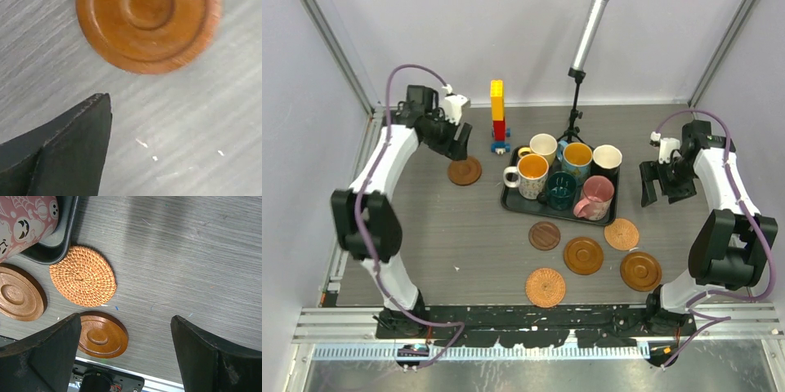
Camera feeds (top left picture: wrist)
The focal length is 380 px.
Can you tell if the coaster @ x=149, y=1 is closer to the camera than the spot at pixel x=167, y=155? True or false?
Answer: true
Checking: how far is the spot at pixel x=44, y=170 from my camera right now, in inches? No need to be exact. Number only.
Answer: 4
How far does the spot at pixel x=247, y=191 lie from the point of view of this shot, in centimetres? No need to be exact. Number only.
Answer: 33
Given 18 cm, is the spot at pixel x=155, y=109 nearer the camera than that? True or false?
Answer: false
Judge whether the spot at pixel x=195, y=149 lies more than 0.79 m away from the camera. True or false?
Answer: false
